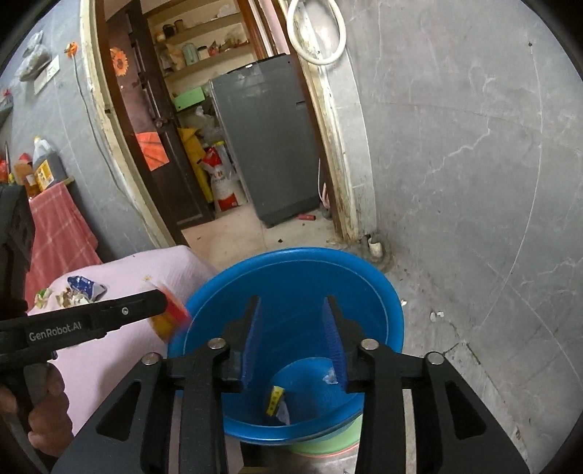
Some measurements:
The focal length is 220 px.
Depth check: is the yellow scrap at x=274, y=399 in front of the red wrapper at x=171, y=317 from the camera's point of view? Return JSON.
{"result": false}

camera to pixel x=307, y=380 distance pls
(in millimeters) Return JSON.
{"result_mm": 390}

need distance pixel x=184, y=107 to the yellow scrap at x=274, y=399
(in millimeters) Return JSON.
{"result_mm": 1821}

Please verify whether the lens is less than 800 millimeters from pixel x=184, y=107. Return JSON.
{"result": false}

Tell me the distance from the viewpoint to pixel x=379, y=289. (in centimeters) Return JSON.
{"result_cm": 23.6}

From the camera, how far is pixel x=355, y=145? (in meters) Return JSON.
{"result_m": 0.699}

